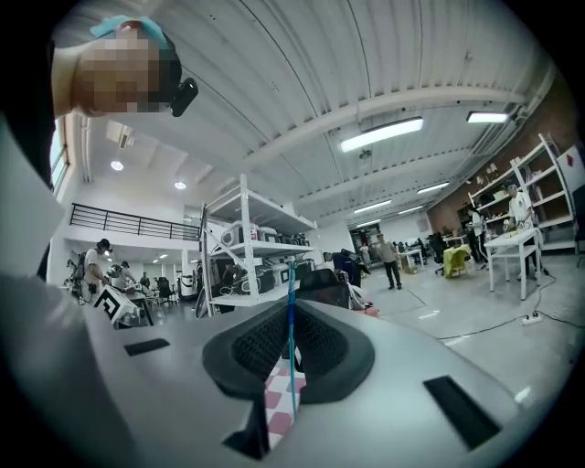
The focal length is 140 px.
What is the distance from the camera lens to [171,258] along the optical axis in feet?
19.506

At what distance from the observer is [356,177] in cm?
307.7

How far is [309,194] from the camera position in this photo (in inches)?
143.66

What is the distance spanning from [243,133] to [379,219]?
5398 millimetres

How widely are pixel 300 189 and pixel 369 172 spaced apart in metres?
1.736

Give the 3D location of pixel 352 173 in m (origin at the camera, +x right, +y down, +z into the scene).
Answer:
(1.367, -1.369, 2.863)

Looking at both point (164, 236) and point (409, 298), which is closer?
point (409, 298)

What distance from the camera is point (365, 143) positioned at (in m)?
1.518

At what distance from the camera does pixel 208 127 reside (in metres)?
1.312

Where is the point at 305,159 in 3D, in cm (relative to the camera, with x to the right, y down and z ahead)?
(23.6, -131.3, 228.2)

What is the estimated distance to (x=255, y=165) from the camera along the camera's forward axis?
6.560 ft

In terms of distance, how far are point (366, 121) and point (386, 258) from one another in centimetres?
320.3

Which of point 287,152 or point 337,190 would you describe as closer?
point 287,152

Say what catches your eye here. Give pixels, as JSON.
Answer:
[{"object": "rod", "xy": [292, 292]}]

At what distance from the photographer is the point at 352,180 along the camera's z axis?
3.139 metres

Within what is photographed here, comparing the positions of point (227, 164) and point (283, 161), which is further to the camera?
point (283, 161)

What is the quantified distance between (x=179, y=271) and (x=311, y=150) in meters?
8.277

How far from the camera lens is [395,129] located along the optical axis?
1238 millimetres
